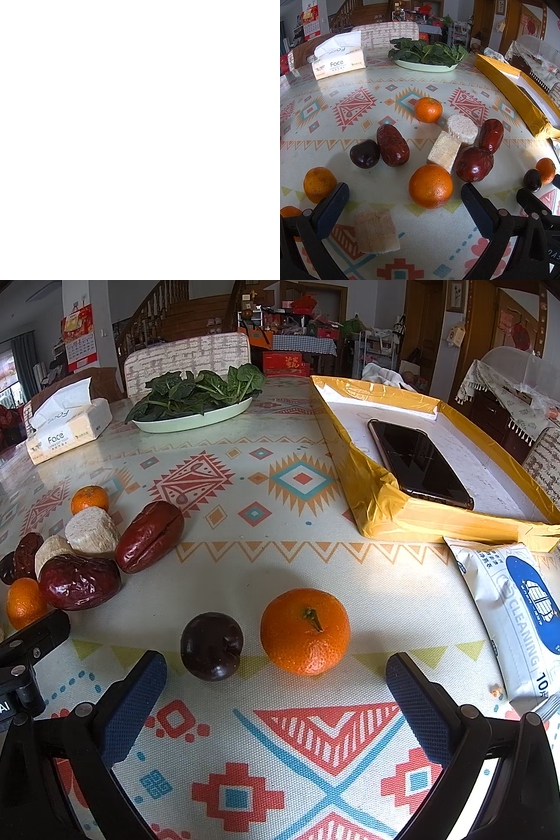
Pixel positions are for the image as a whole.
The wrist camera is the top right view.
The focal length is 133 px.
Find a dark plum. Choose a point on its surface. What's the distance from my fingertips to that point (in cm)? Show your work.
Where the fingertips would meet: pixel (405, 179), depth ≈ 13.1 cm
Dark plum: pixel (364, 153), depth ≈ 10.9 cm
Forward = object depth - fingertip depth = 10.9 - 13.1 = -2.2 cm
Right of the fingertips ≈ -3.5 cm
Down from the fingertips ≈ -2.8 cm
Total distance = √(forward² + right² + down²) = √((-2.2)² + (-3.5)² + (-2.8)²) = 5.0 cm
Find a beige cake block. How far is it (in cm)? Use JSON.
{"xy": [375, 231], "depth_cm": 7.0}
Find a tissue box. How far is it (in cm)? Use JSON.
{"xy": [339, 61], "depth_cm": 24.0}
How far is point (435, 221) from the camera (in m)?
0.096
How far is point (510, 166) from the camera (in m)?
0.124
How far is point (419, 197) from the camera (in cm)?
8.8
